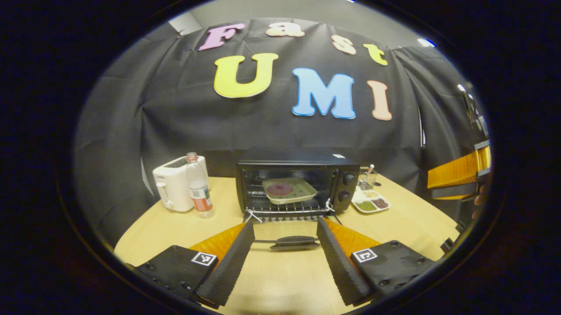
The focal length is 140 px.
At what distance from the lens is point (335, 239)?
9.4 centimetres

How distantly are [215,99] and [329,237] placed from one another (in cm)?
75.8

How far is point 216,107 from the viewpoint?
2.023ft

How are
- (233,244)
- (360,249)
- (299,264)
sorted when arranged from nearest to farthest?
(360,249), (233,244), (299,264)

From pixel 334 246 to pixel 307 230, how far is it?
31.4 cm

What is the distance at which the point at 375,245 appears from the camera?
0.225ft

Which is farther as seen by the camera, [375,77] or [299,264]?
[375,77]

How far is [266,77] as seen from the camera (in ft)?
1.96

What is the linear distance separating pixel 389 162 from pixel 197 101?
4.155ft

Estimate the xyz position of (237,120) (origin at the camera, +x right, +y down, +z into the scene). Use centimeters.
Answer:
(-21.5, -22.7, 65.1)

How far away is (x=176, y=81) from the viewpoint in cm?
52.4

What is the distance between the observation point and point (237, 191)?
1.278 ft

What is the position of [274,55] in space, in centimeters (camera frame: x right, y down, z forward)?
(-3.5, -65.2, 56.5)

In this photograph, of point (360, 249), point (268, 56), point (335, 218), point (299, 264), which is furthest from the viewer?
point (268, 56)

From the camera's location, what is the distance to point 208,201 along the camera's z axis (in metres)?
0.39

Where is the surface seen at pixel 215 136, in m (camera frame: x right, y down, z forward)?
(-0.338, -0.138, 0.664)

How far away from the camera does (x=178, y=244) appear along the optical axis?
244 mm

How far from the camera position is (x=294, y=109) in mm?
658

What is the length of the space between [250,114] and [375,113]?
0.73 metres

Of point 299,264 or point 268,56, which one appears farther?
point 268,56

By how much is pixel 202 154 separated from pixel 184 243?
1.797ft

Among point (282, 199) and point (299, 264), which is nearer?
point (299, 264)

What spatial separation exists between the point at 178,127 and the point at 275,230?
758 millimetres
